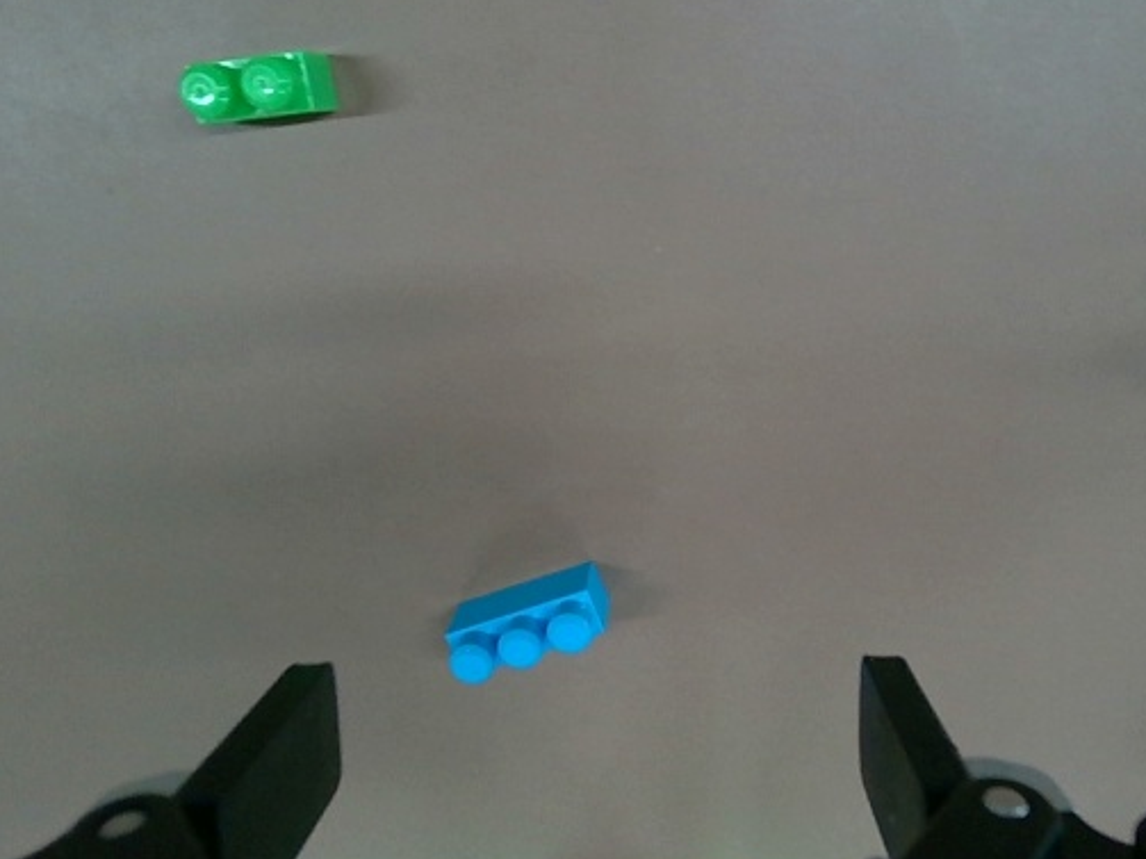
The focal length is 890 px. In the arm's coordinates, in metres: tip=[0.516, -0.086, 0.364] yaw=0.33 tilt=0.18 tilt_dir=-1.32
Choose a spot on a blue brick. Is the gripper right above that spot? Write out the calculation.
Blue brick: pixel (527, 623)
Spot straight below the gripper: (649, 281)
Gap right in the image ≈ -0.077 m
Gap up in the image ≈ -0.200 m
Image right, in the arm's axes = (cos(yaw), sin(yaw)) = (cos(0.33), sin(0.33)) = (0.946, 0.324)
Image up, in the arm's axes = (-sin(yaw), cos(yaw)) = (-0.324, 0.946)
Move = gap right × image right + gap up × image up = -0.077 × (0.946, 0.324) + (-0.200) × (-0.324, 0.946) = (-0.008, -0.214) m
New position = tip + move = (0.516, -0.086) + (-0.008, -0.214) = (0.508, -0.300) m
Length of the move = √((-0.008)² + (-0.214)²) = 0.214 m
Lined up (within 0.02 m)? 0.214 ≥ 0.02, so no
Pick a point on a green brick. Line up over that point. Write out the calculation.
Green brick: pixel (256, 90)
Spot straight below the gripper: (649, 281)
Gap right in the image ≈ -0.194 m
Gap up in the image ≈ 0.113 m
Image right, in the arm's axes = (cos(yaw), sin(yaw)) = (cos(0.33), sin(0.33)) = (0.946, 0.324)
Image up, in the arm's axes = (-sin(yaw), cos(yaw)) = (-0.324, 0.946)
Move = gap right × image right + gap up × image up = -0.194 × (0.946, 0.324) + 0.113 × (-0.324, 0.946) = (-0.220, 0.044) m
New position = tip + move = (0.516, -0.086) + (-0.220, 0.044) = (0.296, -0.042) m
Length of the move = √((-0.220)² + 0.044²) = 0.224 m
Lined up before moving (within 0.02 m)? 0.224 ≥ 0.02, so no
